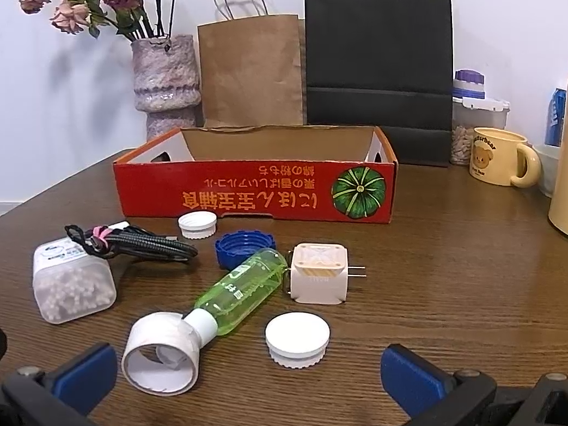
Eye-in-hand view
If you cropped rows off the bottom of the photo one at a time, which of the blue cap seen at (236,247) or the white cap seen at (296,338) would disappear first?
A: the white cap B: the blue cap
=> A
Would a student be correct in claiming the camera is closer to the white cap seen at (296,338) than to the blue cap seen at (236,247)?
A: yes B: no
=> A
